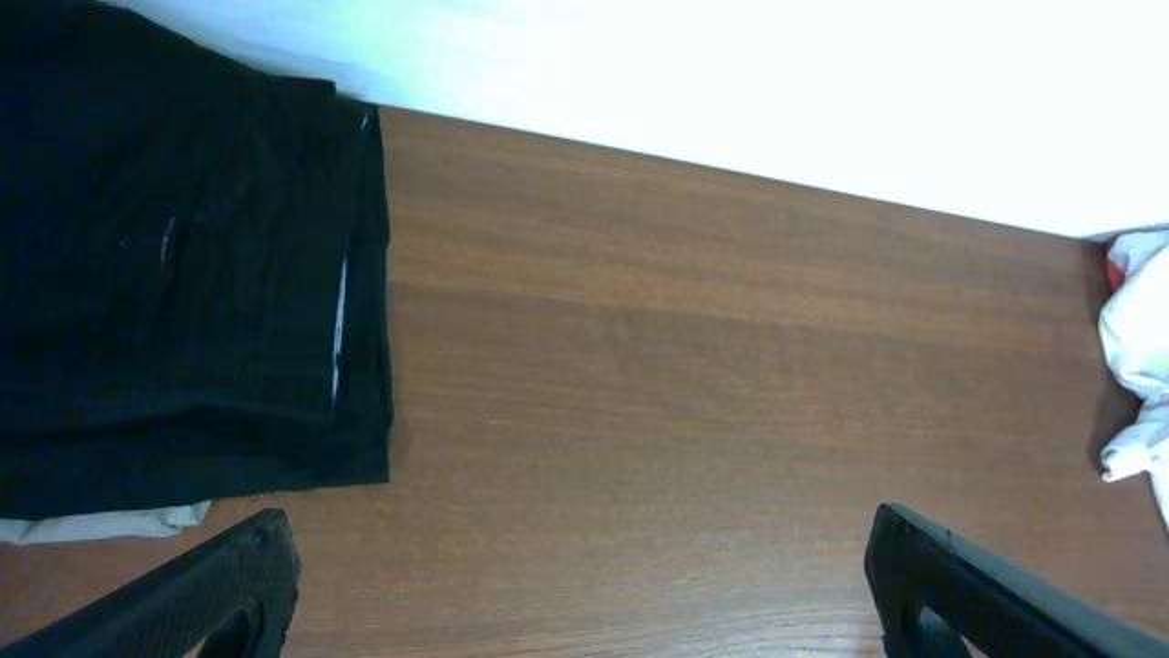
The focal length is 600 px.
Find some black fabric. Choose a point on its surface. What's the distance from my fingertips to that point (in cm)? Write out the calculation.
Where the fingertips would meet: pixel (581, 540), depth: about 9.5 cm
Black fabric: pixel (192, 180), depth: about 37.3 cm
Ahead = object depth - fingertip depth = 37.3 - 9.5 = 27.8 cm
Right of the fingertips: about -25.0 cm
Down from the fingertips: about -12.9 cm
Distance = sqrt(ahead^2 + right^2 + down^2) = sqrt(27.8^2 + (-25.0)^2 + (-12.9)^2) = 39.6 cm
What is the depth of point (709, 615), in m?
0.439
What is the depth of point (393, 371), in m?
0.421
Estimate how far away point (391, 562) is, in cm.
38.7
